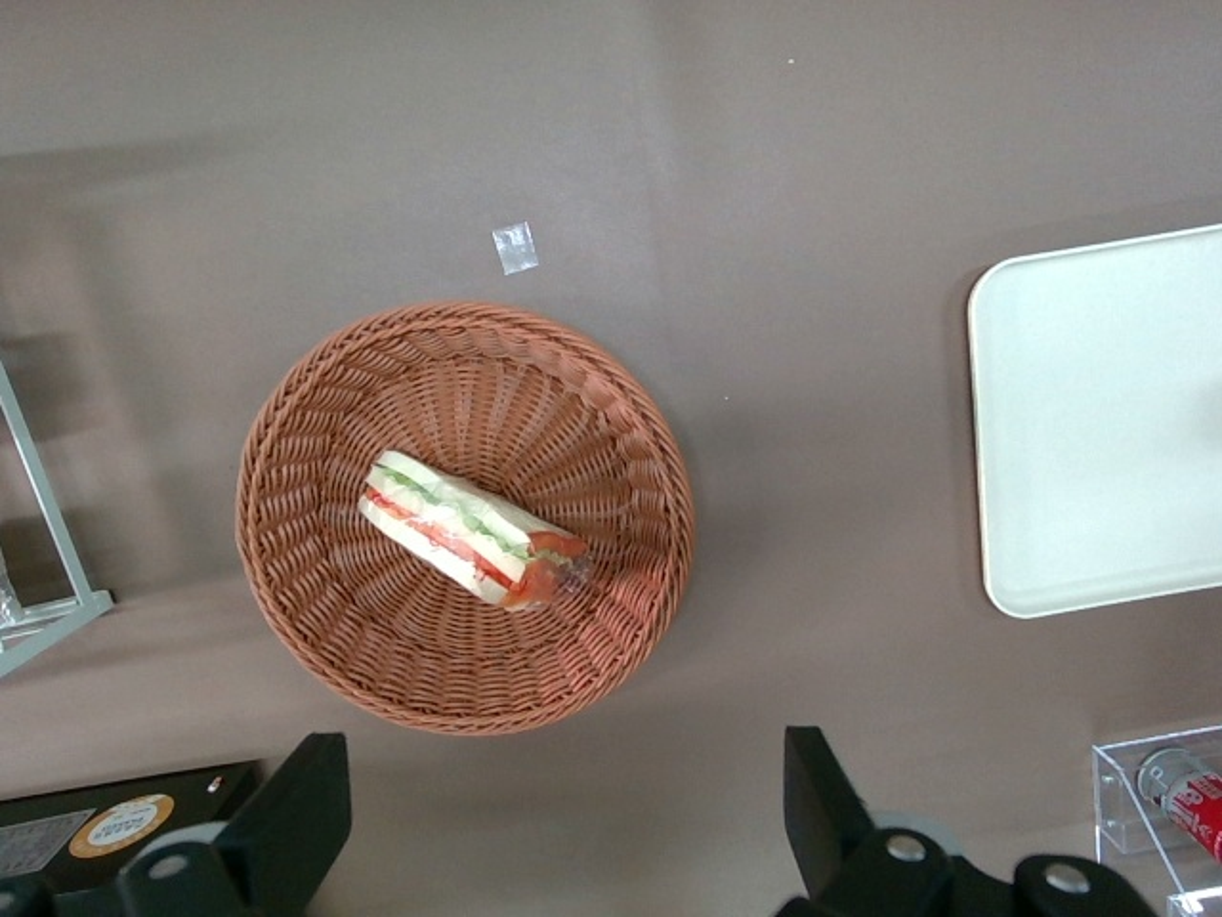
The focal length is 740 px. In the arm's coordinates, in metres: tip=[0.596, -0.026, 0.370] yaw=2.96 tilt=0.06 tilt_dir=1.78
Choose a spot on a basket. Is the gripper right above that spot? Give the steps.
Basket: at (306, 612)
Going straight down, the gripper lands at: (583, 432)
Offset right in the picture ≈ -0.190 m
Offset up in the picture ≈ -0.115 m
Picture right, in the arm's axes = (cos(yaw), sin(yaw)) = (cos(2.96), sin(2.96)) = (-0.984, 0.181)
Picture up, in the arm's axes = (-sin(yaw), cos(yaw)) = (-0.181, -0.984)
Move = offset right * picture right + offset up * picture up = -0.190 * (-0.984, 0.181) + (-0.115) * (-0.181, -0.984) = (0.208, 0.079) m
Target = tip + move = (0.596, -0.026) + (0.208, 0.079) = (0.804, 0.053) m
Length of the move = sqrt(0.208^2 + 0.079^2) = 0.222 m
Lined up (within 0.02 m)? 0.222 >= 0.02, so no
